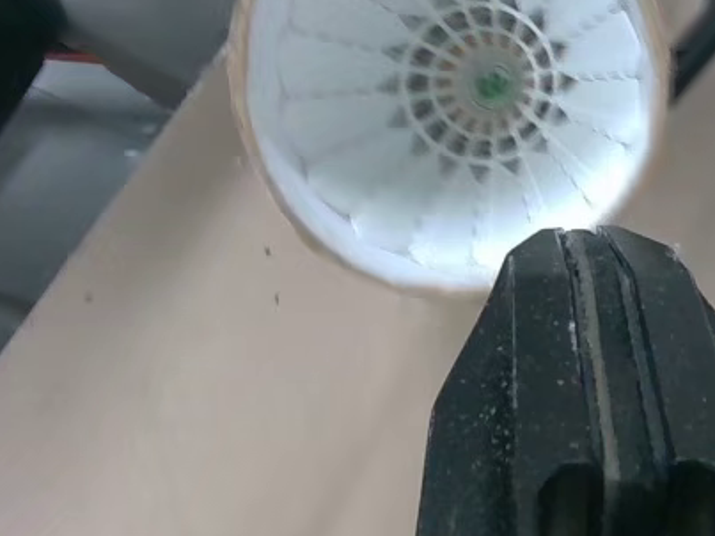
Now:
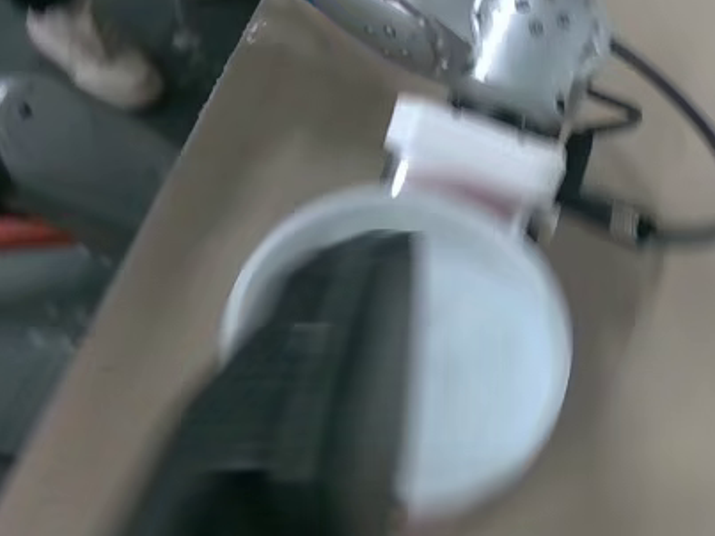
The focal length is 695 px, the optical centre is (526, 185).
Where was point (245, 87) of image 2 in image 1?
out of view
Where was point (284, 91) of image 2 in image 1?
hidden
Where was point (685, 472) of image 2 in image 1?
out of view
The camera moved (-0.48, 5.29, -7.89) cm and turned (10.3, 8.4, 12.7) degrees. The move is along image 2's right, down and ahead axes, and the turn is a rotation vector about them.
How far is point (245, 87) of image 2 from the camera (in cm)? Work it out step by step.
In image 1: out of view, so can't triangulate
Depth by eye ≈ 31.8 cm
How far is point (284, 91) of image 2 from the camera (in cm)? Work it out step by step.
In image 1: hidden, so can't triangulate
Depth by eye ≈ 32.1 cm
